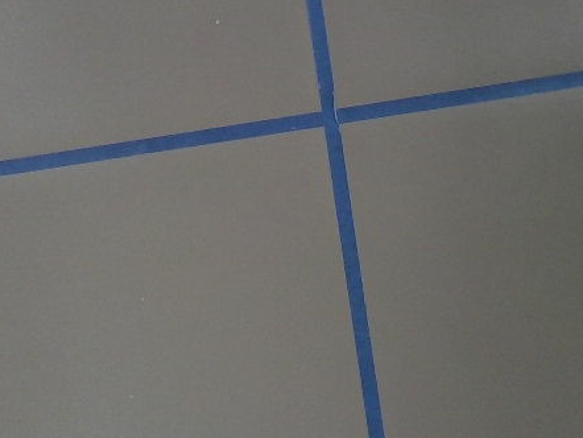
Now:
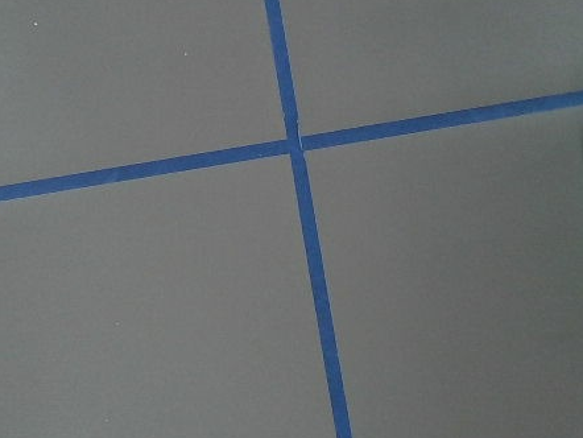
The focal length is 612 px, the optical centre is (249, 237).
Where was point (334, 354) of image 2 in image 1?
[367, 337]
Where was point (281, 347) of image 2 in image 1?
[312, 329]
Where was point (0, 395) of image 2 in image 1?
[22, 371]
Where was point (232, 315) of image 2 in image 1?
[261, 295]
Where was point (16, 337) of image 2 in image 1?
[39, 312]
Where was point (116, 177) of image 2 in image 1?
[143, 149]
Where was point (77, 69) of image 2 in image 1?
[104, 36]
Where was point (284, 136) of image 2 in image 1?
[318, 108]
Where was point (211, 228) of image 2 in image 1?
[241, 204]
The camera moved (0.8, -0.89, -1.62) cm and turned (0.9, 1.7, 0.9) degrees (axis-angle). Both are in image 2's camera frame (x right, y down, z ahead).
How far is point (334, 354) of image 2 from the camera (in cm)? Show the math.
Same point in image 1: (367, 337)
Lens distortion: small
Corrected for the turn = (367, 337) rotated by (-0.9, -1.7, -0.9) degrees = (350, 345)
Parallax in x = 350 - 334 = 16 px
Pixels from centre = 350 - 249 = 101 px
Depth = (focal length · move right - pixels from centre · move ahead) / parallax = (612 · 0.8 - 101 · (-1.62)) / 16 = (489.6 - (-163.62)) / 16 = 653.22 / 16 = 40.8 cm
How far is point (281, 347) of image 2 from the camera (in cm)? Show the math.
Same point in image 1: (312, 329)
Lens distortion: small
Corrected for the turn = (312, 329) rotated by (-0.9, -1.7, -0.9) degrees = (295, 338)
Parallax in x = 295 - 281 = 14 px
Pixels from centre = 295 - 249 = 46 px
Depth = (focal length · move right - pixels from centre · move ahead) / parallax = (612 · 0.8 - 46 · (-1.62)) / 14 = (489.6 - (-74.52)) / 14 = 564.12 / 14 = 40.3 cm
